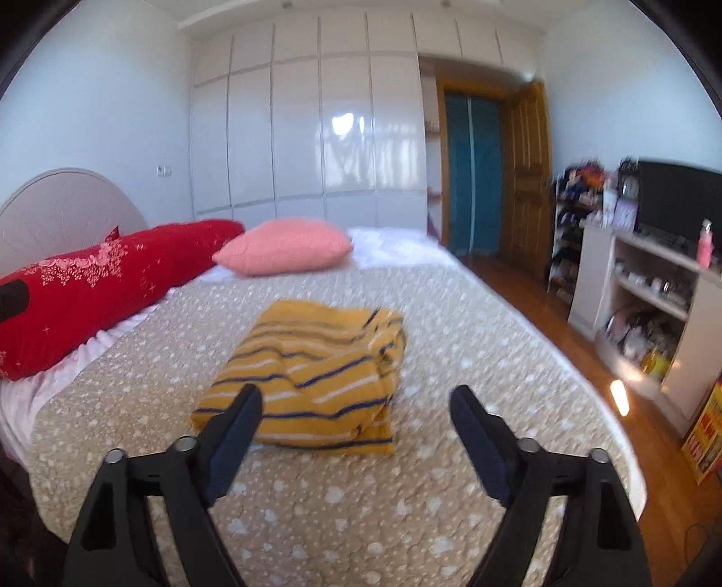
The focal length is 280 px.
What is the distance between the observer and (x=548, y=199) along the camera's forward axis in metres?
1.98

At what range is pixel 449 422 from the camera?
26.8cm

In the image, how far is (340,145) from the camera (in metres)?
2.03

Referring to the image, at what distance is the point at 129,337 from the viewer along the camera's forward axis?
1.524 feet

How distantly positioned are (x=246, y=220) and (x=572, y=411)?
2581 millimetres

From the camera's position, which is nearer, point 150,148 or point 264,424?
point 264,424

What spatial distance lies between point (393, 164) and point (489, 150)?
1.66 meters

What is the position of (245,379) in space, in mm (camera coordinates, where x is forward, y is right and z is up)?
(272, -117, -74)

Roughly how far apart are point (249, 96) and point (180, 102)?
2.267ft

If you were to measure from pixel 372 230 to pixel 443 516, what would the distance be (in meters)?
1.39

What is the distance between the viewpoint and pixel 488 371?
0.34m

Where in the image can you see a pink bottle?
[705, 244]

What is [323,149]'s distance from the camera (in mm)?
2040

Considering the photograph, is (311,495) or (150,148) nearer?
(311,495)

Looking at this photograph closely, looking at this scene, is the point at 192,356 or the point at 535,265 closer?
the point at 192,356

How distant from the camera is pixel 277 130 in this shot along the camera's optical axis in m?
1.95

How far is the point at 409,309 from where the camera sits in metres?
0.54

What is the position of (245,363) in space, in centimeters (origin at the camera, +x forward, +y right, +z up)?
(29.4, -12.6, -6.1)
